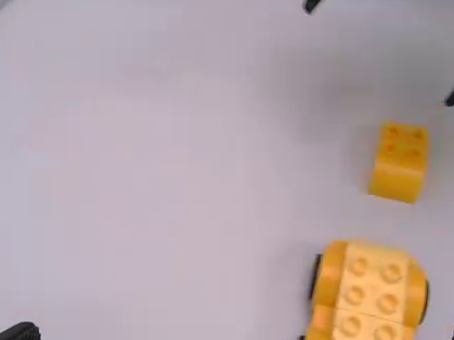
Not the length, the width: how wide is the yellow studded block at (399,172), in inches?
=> about 1.3 in
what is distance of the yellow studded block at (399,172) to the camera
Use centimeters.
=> about 27.0 cm
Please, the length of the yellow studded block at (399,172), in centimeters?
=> about 5.1 cm
